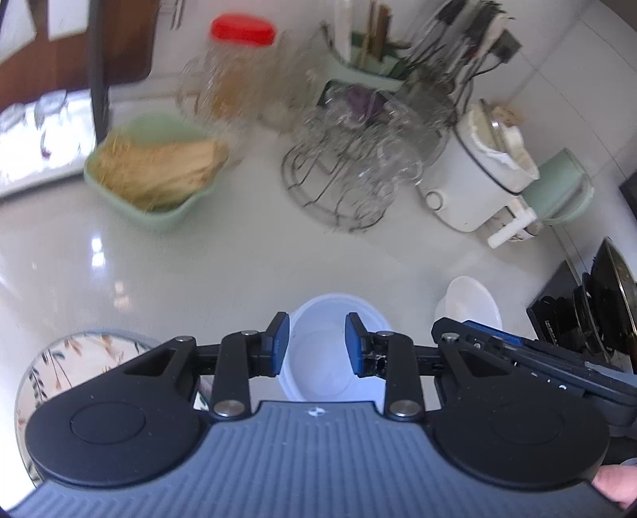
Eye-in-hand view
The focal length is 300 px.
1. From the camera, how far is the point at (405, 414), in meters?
About 0.057 m.
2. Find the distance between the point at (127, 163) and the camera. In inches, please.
About 10.1 in.
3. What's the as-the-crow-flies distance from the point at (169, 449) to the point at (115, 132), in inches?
About 13.6 in.
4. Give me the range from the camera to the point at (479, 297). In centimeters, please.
About 39.2 cm.
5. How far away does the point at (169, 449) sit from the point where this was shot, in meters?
About 0.042 m.
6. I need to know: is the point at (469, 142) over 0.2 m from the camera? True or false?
True.
